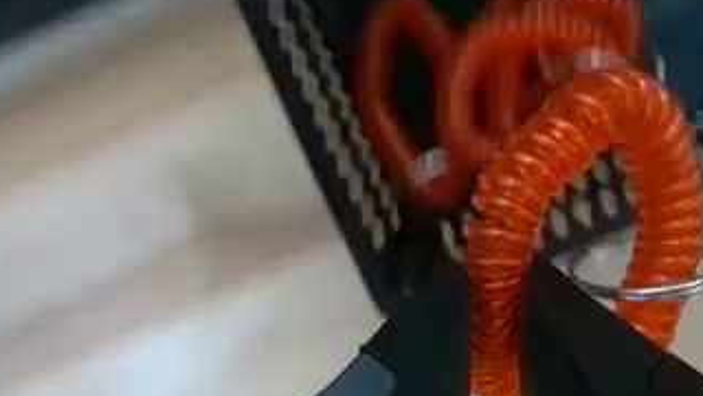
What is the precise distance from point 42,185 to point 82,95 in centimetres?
3.0

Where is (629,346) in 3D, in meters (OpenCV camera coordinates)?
(0.030, 0.016, 0.074)

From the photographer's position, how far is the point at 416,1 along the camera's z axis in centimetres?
20.3

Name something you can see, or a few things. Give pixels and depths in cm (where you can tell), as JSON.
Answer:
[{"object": "orange spring keychain", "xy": [576, 203]}, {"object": "black basket", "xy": [297, 51], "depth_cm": 17.7}]

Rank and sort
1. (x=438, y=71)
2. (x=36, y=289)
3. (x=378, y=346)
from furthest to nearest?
(x=36, y=289), (x=438, y=71), (x=378, y=346)

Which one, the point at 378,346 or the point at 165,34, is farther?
the point at 165,34

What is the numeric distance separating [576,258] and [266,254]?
0.316ft

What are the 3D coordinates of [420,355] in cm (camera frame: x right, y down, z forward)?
(0.7, 1.6, 7.4)

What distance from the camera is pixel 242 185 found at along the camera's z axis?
22.0 centimetres

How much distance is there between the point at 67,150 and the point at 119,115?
19 mm

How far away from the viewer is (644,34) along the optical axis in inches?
7.83

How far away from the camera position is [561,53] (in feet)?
0.595

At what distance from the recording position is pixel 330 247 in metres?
0.220

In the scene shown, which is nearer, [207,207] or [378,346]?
[378,346]

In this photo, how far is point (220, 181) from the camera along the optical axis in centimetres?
22.1

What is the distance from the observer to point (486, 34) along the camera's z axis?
0.585 feet

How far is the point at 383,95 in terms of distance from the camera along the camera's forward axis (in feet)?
0.679

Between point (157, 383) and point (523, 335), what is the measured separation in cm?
16.2
